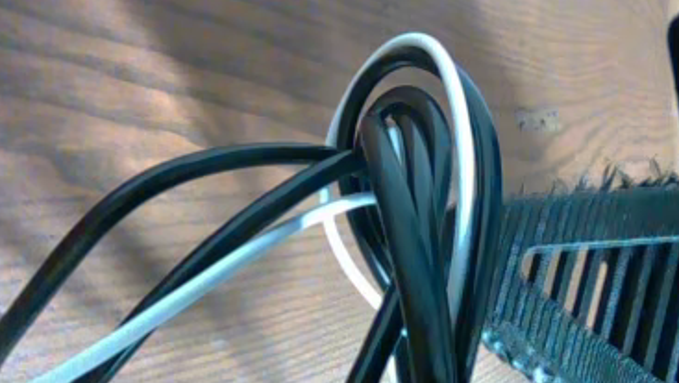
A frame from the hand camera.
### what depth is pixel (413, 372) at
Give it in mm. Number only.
81

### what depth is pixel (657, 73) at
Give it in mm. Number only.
771

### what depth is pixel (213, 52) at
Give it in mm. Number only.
225

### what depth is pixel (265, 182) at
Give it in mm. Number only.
241

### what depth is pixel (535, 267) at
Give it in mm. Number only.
108

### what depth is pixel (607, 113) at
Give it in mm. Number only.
588

